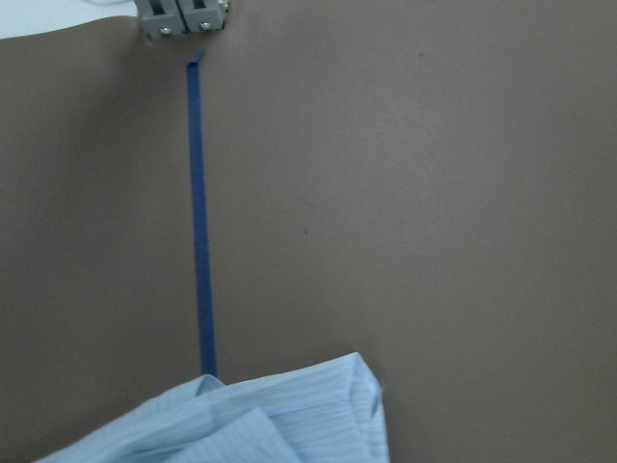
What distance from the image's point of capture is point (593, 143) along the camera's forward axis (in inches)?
13.02

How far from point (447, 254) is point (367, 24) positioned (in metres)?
0.207

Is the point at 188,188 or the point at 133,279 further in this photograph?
the point at 188,188

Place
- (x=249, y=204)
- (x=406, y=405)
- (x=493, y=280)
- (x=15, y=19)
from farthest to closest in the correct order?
(x=15, y=19) > (x=249, y=204) > (x=493, y=280) > (x=406, y=405)

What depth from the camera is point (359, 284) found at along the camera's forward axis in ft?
0.986

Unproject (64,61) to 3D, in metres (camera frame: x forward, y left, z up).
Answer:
(0.374, 0.207, 0.142)

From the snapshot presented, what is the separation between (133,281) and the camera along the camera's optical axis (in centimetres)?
30.7

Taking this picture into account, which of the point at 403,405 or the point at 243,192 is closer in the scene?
the point at 403,405

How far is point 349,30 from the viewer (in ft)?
1.228

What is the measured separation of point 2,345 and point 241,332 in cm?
16.1

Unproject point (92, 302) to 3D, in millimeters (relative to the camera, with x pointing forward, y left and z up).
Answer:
(303, 148, -49)

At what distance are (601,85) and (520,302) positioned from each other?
0.193 meters

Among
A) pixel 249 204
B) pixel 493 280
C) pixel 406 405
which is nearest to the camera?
pixel 406 405

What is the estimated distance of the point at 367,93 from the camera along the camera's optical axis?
0.353 meters

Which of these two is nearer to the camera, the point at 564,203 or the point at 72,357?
the point at 72,357

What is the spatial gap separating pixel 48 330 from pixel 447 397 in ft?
0.864

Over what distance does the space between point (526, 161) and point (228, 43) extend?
25.5cm

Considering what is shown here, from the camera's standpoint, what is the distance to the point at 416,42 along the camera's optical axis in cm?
36.7

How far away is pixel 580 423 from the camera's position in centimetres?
26.5

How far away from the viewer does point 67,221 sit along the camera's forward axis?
0.325 meters

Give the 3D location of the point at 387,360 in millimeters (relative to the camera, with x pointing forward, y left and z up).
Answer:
(283, -49, -83)

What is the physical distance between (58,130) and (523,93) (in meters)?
0.366

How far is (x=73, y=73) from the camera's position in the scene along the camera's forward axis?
0.369 metres
